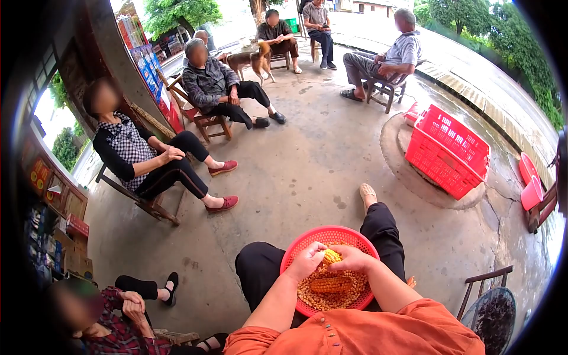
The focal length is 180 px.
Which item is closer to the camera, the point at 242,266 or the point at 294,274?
the point at 294,274

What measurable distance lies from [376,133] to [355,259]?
127.3 centimetres

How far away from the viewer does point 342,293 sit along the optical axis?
0.466 m

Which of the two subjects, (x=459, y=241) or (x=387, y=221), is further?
(x=459, y=241)

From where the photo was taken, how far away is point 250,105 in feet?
6.006

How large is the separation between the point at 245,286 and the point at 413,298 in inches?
18.45

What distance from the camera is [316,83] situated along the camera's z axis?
2111 mm

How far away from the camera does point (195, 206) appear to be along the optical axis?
115.0cm

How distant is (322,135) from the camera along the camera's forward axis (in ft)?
4.753

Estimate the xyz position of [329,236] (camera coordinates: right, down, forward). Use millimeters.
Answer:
(122, 223, 598)

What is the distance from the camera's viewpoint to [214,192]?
121.6 cm

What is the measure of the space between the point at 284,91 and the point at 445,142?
1764 millimetres

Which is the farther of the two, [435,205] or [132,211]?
[132,211]

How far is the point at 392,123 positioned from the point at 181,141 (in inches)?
67.55

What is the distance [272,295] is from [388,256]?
350mm

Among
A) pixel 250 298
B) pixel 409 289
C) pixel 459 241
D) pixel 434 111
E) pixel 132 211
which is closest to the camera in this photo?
pixel 409 289

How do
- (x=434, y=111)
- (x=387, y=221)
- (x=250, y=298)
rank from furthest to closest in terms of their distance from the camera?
1. (x=434, y=111)
2. (x=387, y=221)
3. (x=250, y=298)

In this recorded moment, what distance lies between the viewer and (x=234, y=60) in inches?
74.04

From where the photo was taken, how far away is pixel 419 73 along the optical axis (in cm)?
264.1

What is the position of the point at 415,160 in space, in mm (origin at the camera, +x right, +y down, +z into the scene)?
(862, -86, 1087)

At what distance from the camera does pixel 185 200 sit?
1173mm

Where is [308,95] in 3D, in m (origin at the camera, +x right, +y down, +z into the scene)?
(0.162, -0.843, 1.875)

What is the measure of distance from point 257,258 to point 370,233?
1.197 ft
